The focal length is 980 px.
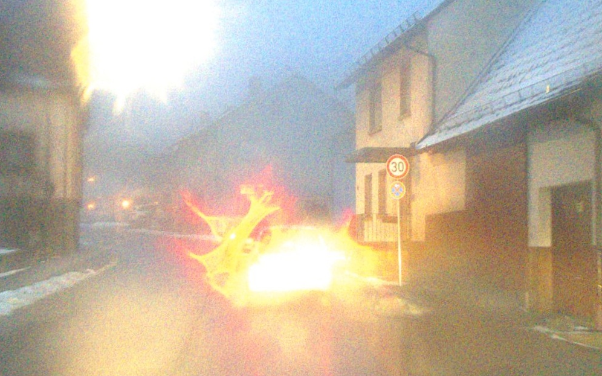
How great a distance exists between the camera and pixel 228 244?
2996 cm

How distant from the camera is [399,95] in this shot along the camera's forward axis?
2748 centimetres

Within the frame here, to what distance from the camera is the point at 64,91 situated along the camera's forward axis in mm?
34498

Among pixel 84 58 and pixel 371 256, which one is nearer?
pixel 371 256

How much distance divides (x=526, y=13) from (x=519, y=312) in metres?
10.4

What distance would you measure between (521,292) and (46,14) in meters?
25.2

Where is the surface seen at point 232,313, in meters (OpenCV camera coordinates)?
(-1.17, 2.06, 16.77)

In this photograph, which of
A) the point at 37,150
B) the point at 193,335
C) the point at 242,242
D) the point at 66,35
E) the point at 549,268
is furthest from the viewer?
the point at 66,35

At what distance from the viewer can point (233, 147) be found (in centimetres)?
6518

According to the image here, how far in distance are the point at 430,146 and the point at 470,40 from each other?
285cm

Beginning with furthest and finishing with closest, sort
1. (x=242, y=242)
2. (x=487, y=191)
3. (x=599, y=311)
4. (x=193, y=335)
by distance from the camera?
(x=242, y=242)
(x=487, y=191)
(x=599, y=311)
(x=193, y=335)

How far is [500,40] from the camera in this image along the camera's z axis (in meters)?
25.1

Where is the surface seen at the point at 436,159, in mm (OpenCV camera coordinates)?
(3373, -666, 24155)

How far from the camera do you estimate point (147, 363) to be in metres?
10.6

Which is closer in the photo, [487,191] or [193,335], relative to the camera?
[193,335]

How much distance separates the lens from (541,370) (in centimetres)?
1018

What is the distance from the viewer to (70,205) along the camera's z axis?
3428 centimetres

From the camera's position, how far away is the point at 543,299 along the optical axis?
57.1 ft

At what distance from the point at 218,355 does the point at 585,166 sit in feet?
24.1

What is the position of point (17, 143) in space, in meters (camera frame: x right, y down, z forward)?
(-9.83, -1.45, 34.21)

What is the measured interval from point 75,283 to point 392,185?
818 centimetres

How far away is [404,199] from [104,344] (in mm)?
13589

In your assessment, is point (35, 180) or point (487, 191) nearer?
point (487, 191)
